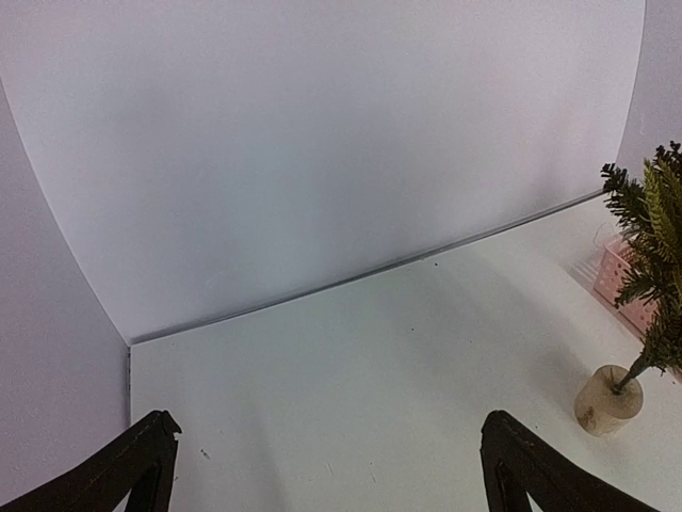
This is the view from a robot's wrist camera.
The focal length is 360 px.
Q1. which one closer to camera, the surface at (444, 220) or the surface at (35, 390)?
A1. the surface at (35, 390)

Q2. Depth-wise, which is further back, the surface at (447, 168) or the surface at (262, 134)?
A2. the surface at (447, 168)

Q3. Using depth, how far is the surface at (262, 134) from the surface at (358, 218)?
A3. 19.0 centimeters

Q4. I'm trying to tell which is farther from the camera, the surface at (48, 444) or the surface at (358, 218).
A4. the surface at (358, 218)

Q5. Q: distance between the surface at (35, 390) and the surface at (444, 220)?
A5. 60.1 centimeters

